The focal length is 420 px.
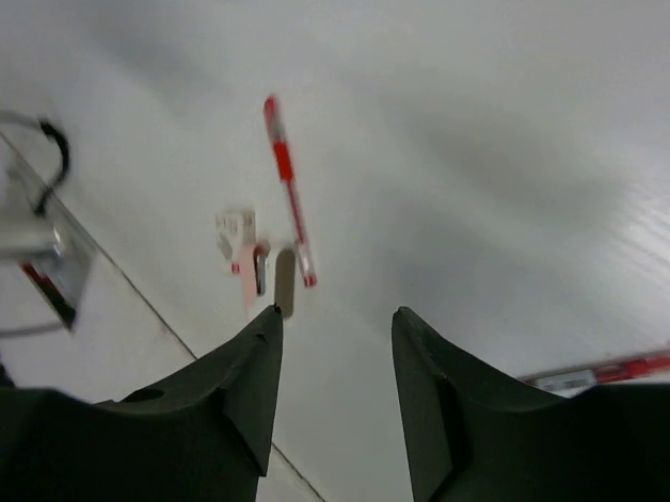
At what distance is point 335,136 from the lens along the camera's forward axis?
30.5 centimetres

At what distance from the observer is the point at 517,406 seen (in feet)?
0.203

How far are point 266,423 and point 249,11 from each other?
1.077 feet

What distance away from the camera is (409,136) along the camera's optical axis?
0.276 metres

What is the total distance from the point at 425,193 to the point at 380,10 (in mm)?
127

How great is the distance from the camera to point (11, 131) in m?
0.547

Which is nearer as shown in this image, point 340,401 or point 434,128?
point 434,128

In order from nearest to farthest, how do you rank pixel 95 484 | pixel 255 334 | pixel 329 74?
1. pixel 95 484
2. pixel 255 334
3. pixel 329 74

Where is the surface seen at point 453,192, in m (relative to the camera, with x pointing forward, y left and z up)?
(0.264, -0.075, 0.037)

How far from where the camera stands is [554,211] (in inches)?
9.28

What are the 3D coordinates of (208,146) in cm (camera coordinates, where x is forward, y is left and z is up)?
(37.0, 11.1, 9.2)

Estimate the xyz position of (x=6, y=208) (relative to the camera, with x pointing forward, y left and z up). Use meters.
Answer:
(0.529, 0.410, 0.053)

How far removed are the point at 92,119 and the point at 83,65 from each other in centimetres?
5.9

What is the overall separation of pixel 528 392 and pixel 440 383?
1.6 centimetres

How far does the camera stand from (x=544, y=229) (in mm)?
239

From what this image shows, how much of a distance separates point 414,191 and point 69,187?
419 millimetres

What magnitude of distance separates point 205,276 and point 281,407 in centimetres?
13.5

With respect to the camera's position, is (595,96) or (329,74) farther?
(329,74)

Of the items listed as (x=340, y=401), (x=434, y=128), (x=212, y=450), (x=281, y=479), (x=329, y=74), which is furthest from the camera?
(x=281, y=479)

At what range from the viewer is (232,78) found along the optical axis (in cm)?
34.9

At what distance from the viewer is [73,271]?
48.9 centimetres

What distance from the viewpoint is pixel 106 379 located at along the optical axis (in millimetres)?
477
